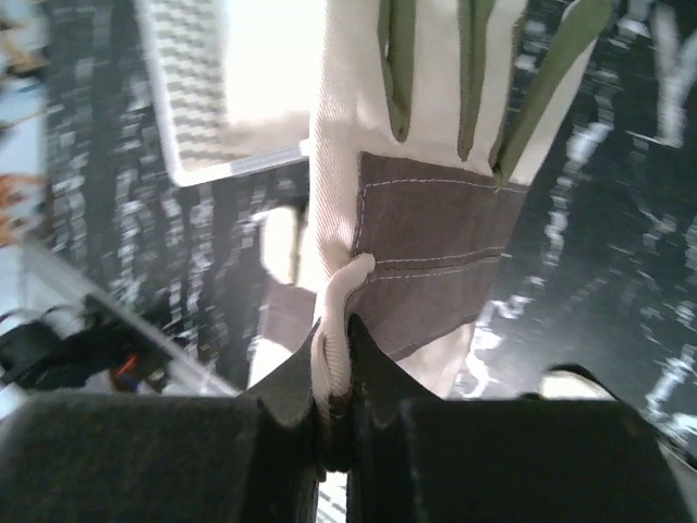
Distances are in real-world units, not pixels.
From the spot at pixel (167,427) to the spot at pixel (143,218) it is 57.8 centimetres.
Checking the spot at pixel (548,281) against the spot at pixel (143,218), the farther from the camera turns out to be the spot at pixel (143,218).
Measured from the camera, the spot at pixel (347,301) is 12.3 centimetres away.
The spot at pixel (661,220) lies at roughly 26.5 centimetres from the camera.
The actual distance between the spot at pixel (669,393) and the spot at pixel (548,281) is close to 10.3 centimetres.
